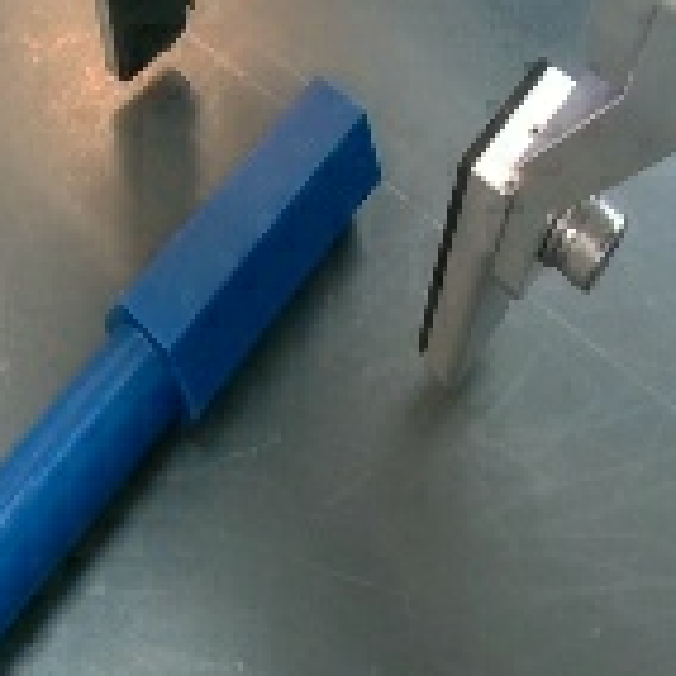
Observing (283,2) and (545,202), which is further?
(283,2)

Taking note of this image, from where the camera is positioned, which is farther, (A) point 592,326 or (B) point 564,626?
(A) point 592,326

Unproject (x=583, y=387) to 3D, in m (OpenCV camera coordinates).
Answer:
(0.046, 0.007, 0.146)

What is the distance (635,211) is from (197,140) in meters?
0.096

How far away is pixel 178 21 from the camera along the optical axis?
16.6cm

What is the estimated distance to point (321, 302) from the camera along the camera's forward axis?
14.8 centimetres

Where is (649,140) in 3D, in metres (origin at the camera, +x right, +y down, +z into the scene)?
(0.038, -0.018, 0.097)

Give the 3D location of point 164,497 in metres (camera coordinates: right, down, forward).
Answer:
(-0.030, 0.021, 0.126)

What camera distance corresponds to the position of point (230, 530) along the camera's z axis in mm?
125

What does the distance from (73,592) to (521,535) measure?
0.075 meters

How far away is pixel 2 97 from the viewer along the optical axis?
0.532ft

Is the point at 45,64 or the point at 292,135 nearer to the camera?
the point at 292,135

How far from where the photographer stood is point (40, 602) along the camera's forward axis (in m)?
0.115

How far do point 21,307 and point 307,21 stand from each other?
8.9 cm

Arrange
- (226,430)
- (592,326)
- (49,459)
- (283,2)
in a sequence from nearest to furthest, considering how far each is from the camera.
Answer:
(49,459) < (226,430) < (592,326) < (283,2)

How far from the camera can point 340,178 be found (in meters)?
0.141

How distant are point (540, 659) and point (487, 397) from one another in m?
0.036

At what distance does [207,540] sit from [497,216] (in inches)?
2.38

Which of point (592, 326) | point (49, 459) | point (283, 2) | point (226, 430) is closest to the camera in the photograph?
point (49, 459)

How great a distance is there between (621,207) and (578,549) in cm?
6.4

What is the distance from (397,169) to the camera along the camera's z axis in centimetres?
16.6

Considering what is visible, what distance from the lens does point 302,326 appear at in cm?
14.5

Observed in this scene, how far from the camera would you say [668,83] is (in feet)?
0.300
